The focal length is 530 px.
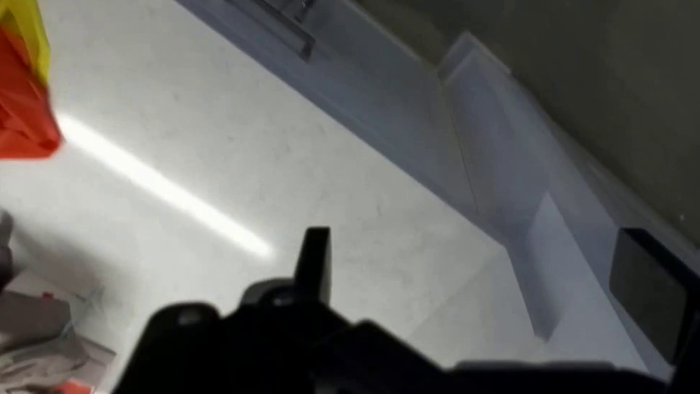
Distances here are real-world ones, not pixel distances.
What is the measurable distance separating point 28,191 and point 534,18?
130.3 centimetres

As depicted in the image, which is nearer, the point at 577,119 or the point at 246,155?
the point at 246,155

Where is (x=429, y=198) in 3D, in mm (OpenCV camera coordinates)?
(102, 2, 664)

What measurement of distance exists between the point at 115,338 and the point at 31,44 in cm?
44.7

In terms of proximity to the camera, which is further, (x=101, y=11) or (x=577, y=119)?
(x=577, y=119)

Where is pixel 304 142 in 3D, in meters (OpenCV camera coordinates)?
(-0.054, -0.065, 0.635)

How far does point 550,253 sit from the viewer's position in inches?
27.69

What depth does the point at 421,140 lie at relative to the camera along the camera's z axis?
83.0 cm

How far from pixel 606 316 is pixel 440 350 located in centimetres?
26.5

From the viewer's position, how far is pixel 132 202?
693 millimetres

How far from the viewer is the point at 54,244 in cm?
73.6

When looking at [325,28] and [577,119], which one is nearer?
[325,28]

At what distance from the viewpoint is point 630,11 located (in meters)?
1.428

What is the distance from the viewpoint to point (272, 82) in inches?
23.65

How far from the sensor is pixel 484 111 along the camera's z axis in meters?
1.118

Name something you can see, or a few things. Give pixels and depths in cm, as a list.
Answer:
- satin-metal drawer handle (270, 17): 76.7 cm

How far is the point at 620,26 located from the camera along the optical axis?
144.9 centimetres

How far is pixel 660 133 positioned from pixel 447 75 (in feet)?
2.371
